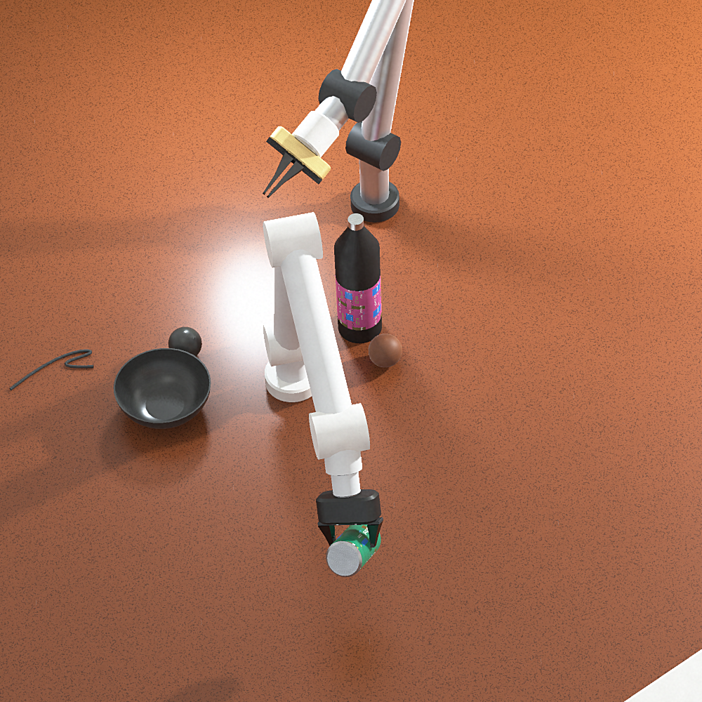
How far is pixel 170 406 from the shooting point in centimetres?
459.6

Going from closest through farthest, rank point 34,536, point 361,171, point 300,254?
point 300,254 < point 34,536 < point 361,171

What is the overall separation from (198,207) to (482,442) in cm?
85.9

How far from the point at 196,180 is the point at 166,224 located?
0.140 meters

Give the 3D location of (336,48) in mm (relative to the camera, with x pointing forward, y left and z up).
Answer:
(5260, 32, 675)

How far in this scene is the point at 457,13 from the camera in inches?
209.56

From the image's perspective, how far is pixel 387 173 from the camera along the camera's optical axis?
485.4 cm

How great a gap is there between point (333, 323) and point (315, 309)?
624 millimetres

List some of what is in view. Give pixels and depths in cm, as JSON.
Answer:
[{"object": "can", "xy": [351, 551], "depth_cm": 408.0}, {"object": "ball", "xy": [385, 350], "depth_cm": 460.2}]

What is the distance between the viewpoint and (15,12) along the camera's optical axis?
5.368m

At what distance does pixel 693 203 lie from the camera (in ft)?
16.132

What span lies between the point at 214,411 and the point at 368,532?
595 mm

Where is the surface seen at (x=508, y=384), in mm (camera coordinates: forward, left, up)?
(4614, -308, -65)

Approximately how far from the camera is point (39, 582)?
4.339 m

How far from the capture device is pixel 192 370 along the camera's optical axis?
181.73 inches

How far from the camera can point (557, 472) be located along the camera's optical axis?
4.469 m

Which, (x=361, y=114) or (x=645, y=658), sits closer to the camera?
(x=645, y=658)

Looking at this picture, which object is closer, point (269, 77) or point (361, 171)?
point (361, 171)
